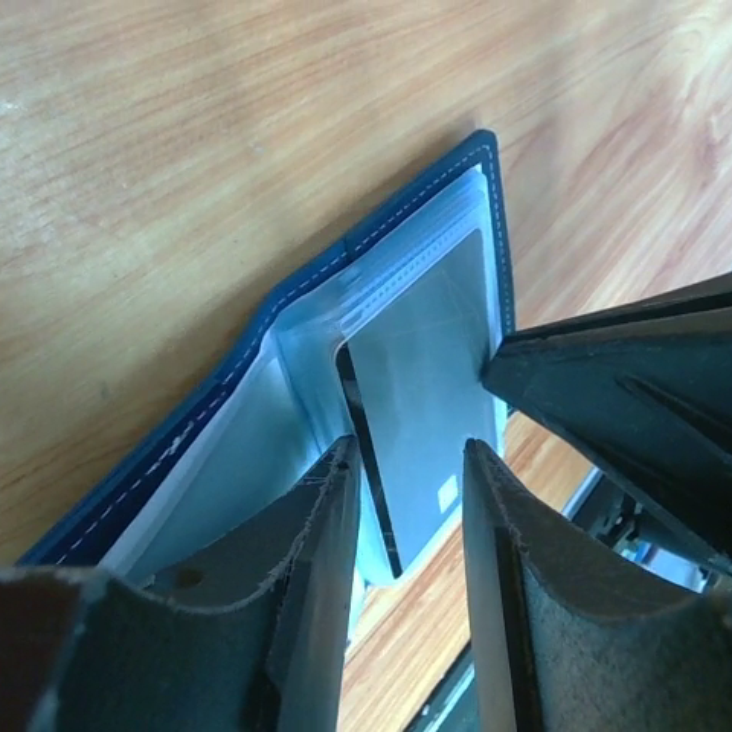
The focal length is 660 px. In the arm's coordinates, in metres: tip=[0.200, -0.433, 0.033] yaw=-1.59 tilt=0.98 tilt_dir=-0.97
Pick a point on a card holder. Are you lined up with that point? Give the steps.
Card holder: at (369, 339)
Going straight down, the gripper lands at: (330, 416)
Offset right in the picture ≈ 0.001 m
Offset up in the picture ≈ 0.024 m
Picture right, in the arm's axes = (cos(yaw), sin(yaw)) = (cos(-1.59), sin(-1.59)) = (-0.019, -1.000)
Picture up, in the arm's axes = (-sin(yaw), cos(yaw)) = (1.000, -0.019)
Move = offset right · picture right + offset up · picture up = 0.001 · (-0.019, -1.000) + 0.024 · (1.000, -0.019) = (0.024, -0.001) m
Target = tip + move = (0.200, -0.433) + (0.024, -0.001) = (0.224, -0.434) m
Length of the move = √(0.024² + (-0.001)²) = 0.024 m
Lined up (within 0.02 m)? 0.024 ≥ 0.02, so no
